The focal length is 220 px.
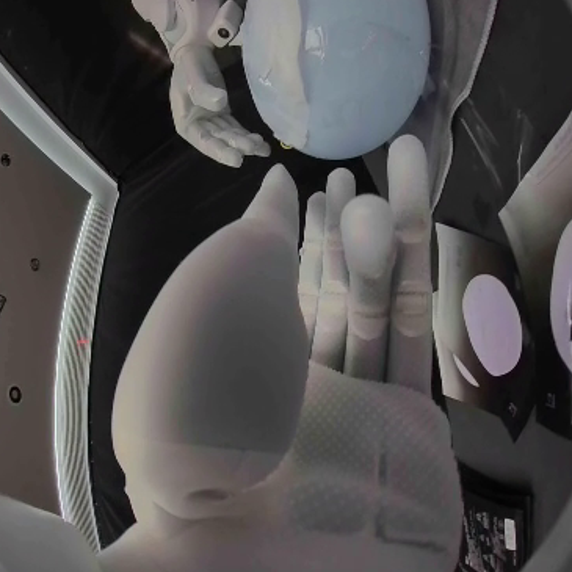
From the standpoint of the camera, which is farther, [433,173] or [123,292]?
[123,292]

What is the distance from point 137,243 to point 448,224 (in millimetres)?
1454

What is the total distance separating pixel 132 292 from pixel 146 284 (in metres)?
0.136

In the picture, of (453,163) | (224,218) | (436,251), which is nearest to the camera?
(453,163)

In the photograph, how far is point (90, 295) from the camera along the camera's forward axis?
1098mm

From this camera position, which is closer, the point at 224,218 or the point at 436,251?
the point at 436,251

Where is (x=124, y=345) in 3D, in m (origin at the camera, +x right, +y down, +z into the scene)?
(-0.902, 0.297, 0.988)

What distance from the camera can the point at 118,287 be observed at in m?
1.105

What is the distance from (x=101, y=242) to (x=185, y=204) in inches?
33.23

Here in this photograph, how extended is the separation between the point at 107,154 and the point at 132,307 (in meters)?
1.011

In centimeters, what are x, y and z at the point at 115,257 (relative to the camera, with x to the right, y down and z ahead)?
(-118.4, -12.9, 118.7)

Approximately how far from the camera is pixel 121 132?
1.011m

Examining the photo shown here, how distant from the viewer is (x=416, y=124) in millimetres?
193

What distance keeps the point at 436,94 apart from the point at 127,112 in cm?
154.1

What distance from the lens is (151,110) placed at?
3.132 feet

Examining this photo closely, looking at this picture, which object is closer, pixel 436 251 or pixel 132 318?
pixel 436 251

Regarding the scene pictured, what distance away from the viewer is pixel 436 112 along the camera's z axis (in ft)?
0.489

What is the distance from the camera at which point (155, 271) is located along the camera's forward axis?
1.015 meters

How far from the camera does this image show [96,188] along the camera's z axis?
3.731ft

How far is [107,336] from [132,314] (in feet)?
0.983

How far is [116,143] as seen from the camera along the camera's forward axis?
1066 millimetres

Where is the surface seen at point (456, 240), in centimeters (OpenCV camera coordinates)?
(18.7, -3.4, 19.0)

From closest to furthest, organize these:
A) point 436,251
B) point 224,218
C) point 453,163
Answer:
point 453,163, point 436,251, point 224,218
